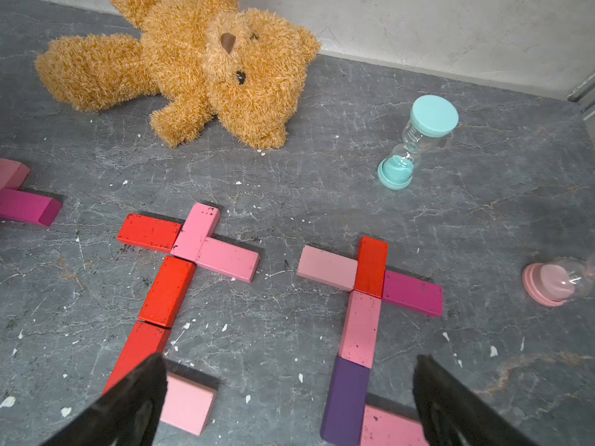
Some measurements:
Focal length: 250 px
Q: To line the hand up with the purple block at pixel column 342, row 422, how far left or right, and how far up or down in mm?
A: 40 mm right, 145 mm down
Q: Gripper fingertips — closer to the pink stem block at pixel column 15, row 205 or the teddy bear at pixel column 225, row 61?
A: The teddy bear
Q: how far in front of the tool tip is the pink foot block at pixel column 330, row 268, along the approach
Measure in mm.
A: 151 mm
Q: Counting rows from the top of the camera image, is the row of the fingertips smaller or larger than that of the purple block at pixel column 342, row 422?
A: Smaller
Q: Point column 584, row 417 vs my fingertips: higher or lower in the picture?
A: Lower
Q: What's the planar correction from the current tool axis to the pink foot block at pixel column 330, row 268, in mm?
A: 36 mm right, 68 mm down
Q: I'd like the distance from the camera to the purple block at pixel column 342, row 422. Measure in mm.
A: 209 mm
